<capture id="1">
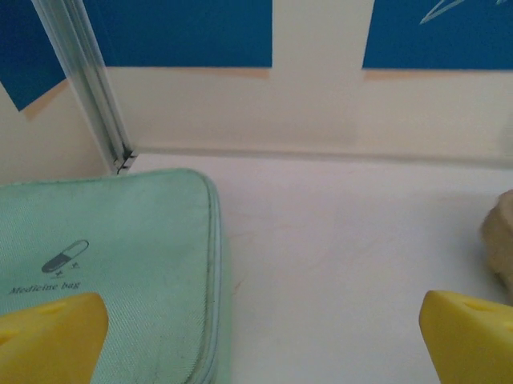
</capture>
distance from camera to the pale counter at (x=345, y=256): 356 mm.
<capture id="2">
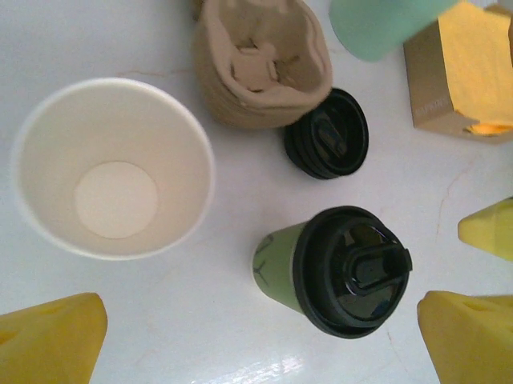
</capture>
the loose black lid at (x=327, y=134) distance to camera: 331 mm.
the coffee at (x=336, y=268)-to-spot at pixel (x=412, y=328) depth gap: 177 mm.
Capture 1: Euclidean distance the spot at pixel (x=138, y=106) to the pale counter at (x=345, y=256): 392 mm.
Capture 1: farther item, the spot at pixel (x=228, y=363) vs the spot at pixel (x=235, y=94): The spot at pixel (x=235, y=94).
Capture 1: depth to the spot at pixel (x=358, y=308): 309 mm.
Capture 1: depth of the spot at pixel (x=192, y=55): 446 mm.
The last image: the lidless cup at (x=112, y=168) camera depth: 245 mm.
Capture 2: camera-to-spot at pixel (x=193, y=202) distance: 179 mm.
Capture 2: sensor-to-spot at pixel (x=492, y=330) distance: 67 mm.
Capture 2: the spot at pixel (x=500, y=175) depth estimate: 517 mm.
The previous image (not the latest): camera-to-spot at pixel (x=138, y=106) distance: 509 mm.
